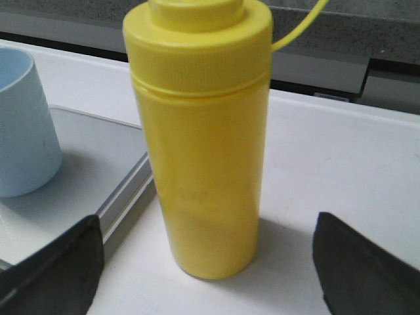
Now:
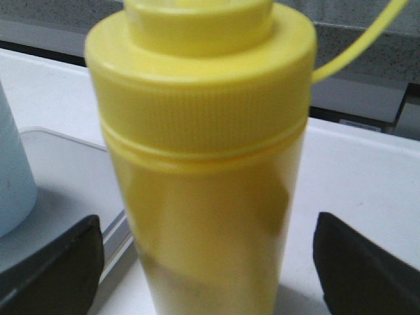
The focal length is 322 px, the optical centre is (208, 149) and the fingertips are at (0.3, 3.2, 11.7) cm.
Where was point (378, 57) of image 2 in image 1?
[343, 36]
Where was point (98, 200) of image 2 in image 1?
[114, 159]
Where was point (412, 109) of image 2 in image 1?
[374, 81]
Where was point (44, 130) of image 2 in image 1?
[64, 109]
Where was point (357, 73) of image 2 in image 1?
[326, 51]
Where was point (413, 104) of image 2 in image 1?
[375, 77]
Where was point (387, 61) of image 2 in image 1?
[350, 40]
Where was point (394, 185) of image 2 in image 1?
[357, 143]
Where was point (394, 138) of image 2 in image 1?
[359, 106]
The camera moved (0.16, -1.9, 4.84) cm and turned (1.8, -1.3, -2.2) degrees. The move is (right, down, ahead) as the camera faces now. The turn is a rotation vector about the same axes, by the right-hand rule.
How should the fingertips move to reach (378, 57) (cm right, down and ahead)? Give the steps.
Match in image 1: (343, 36)
Lens distortion: small
With the camera's turn undone = (343, 36) rotated by (-1.8, 1.3, 2.2) degrees = (354, 52)
Shift in x = 354 − 378 = -24 px
Pixels from centre = 354 − 208 = 146 px
Depth = (focal length × move right − pixels from centre × move ahead) / shift = (322 × 0.16 − 146 × 4.84) / (-24) = (51.52 − 706.64) / (-24) = -655.12 / (-24) = 27.3 cm
Right of the camera ≈ 14.3 cm
Down from the camera ≈ -7.7 cm
Offset = (right, down, depth) − fingertips = (14.3, -7.7, 27.3) − (0.3, 3.2, 11.7) = (14.0, -10.9, 15.6) cm
Between the fingers? no
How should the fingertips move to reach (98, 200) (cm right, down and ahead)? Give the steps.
Match in image 1: (114, 159)
Lens distortion: small
With the camera's turn undone = (114, 159) rotated by (-1.8, 1.3, 2.2) degrees = (121, 166)
Shift in y = 166 − 200 = -34 px
Pixels from centre = 166 − 149 = 17 px
Depth = (focal length × move down − pixels from centre × move ahead) / shift = (322 × (-1.9) − 17 × 4.84) / (-34) = (-611.8 − 82.28) / (-34) = -694.08 / (-34) = 20.4 cm
Right of the camera = (x − centre x) × depth / focal length = (98 − 208) × 20.4 / 322 = -7.0 cm
Down from the camera = (y − centre y) × depth / focal length = (200 − 149) × 20.4 / 322 = 3.2 cm
Offset = (right, down, depth) − fingertips = (-7.0, 3.2, 20.4) − (0.3, 3.2, 11.7) = (-7.3, 0.0, 8.7) cm
Between the fingers? no
